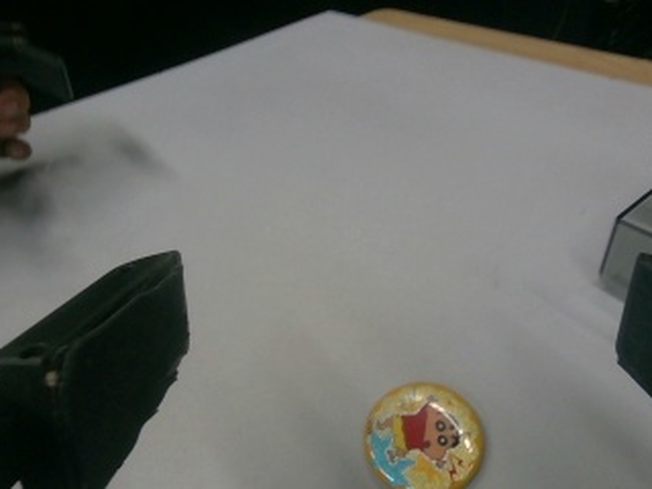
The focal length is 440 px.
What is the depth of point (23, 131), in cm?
31.9
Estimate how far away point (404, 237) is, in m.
0.255
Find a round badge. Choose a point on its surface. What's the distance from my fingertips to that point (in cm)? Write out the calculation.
Where the fingertips would meet: pixel (390, 270), depth ~ 11.2 cm
Round badge: pixel (424, 430), depth ~ 16.6 cm
Forward = object depth - fingertip depth = 16.6 - 11.2 = 5.4 cm
Right of the fingertips ~ 1.7 cm
Down from the fingertips ~ 6.4 cm
Straight-line distance = sqrt(forward**2 + right**2 + down**2) = sqrt(5.4**2 + 1.7**2 + 6.4**2) = 8.5 cm
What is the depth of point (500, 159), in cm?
30.1
